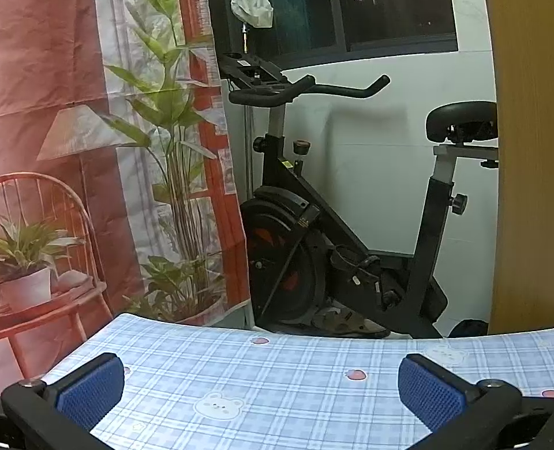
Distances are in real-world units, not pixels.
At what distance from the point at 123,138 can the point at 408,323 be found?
3.108 feet

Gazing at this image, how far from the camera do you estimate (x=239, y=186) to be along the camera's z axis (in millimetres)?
1627

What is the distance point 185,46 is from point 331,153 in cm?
66.1

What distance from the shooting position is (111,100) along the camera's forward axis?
3.394ft

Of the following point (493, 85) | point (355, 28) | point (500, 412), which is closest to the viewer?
point (500, 412)

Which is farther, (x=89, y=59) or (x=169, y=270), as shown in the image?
(x=169, y=270)

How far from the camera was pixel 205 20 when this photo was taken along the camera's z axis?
1.21 meters

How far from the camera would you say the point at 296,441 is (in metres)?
0.44

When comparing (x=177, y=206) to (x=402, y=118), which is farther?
(x=402, y=118)

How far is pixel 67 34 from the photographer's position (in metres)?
0.91

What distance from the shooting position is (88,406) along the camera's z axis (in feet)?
0.33

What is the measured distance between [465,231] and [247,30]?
1.21 metres

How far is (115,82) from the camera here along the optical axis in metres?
1.04

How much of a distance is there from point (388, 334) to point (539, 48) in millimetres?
966

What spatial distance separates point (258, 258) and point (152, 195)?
490mm

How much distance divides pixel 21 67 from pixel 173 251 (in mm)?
669

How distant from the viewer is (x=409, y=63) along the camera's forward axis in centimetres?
126.8

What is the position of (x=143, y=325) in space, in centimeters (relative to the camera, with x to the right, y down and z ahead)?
(-24.6, 18.4, 75.8)

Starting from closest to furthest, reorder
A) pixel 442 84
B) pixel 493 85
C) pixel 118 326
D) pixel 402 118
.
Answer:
pixel 118 326, pixel 493 85, pixel 442 84, pixel 402 118

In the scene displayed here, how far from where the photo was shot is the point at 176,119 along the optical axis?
118.9 centimetres

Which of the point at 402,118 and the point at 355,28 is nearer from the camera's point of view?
the point at 402,118

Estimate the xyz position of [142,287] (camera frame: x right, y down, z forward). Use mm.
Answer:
(-378, 173, 1162)

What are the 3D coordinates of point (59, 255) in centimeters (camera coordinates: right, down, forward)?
(-54.0, 7.0, 97.8)
